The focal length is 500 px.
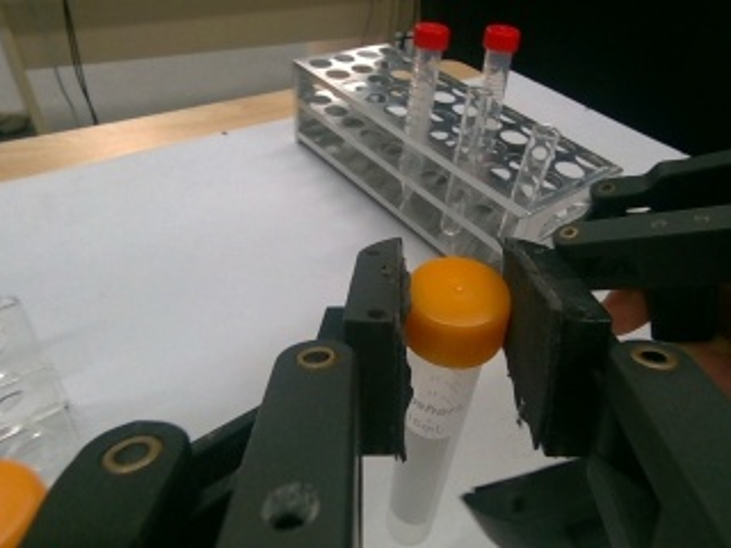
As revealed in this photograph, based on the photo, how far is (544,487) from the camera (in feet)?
0.344

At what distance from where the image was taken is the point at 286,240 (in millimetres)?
348

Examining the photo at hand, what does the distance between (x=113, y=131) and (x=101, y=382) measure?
0.309m

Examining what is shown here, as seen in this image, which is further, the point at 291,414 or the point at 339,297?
the point at 339,297

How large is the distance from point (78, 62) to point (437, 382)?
1.554 m

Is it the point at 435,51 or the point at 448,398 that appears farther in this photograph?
the point at 435,51

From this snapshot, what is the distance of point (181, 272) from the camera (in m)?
0.316

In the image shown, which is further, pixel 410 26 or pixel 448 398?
pixel 410 26

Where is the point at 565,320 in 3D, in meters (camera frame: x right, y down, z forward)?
(0.031, 0.007, 0.073)

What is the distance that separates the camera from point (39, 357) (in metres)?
0.182

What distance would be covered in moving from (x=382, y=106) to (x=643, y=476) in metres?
0.327

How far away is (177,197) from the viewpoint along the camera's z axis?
0.375 metres

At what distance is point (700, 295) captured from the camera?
0.133 m

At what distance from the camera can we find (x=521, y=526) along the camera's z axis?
10.2 centimetres

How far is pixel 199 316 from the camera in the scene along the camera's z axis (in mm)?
291

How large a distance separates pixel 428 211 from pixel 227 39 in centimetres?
139.6

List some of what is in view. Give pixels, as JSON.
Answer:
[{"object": "clear tube", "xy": [428, 448]}]

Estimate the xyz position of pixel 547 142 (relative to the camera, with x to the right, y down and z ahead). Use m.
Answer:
(0.103, -0.074, 0.272)
